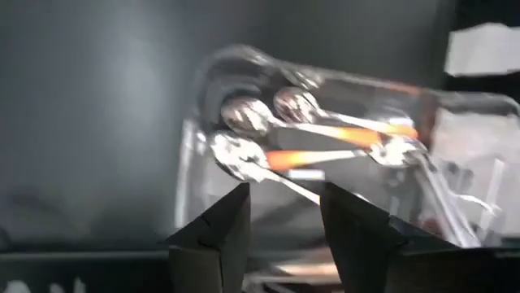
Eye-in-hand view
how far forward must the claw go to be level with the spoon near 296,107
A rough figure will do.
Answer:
0.18 m.
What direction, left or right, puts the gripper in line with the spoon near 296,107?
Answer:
Right.
